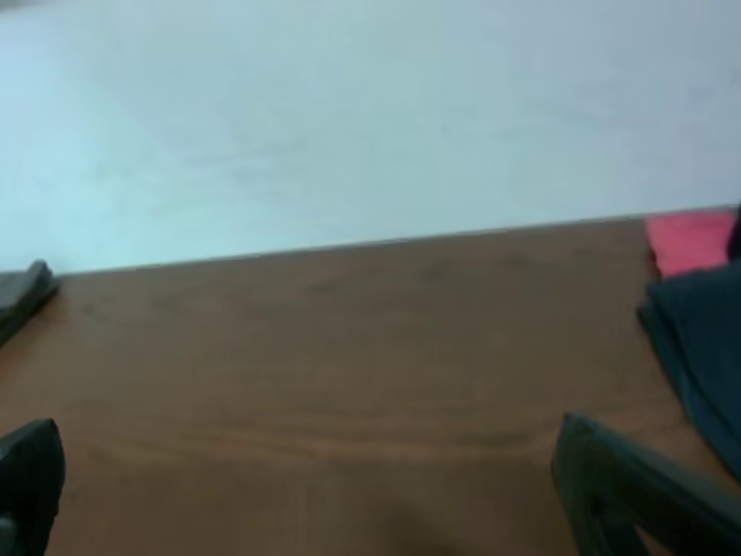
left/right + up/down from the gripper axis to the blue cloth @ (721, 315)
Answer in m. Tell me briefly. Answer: Shift 0.293 metres right and 0.100 metres down.
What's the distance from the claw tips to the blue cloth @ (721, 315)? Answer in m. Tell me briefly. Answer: My estimate: 0.390 metres.
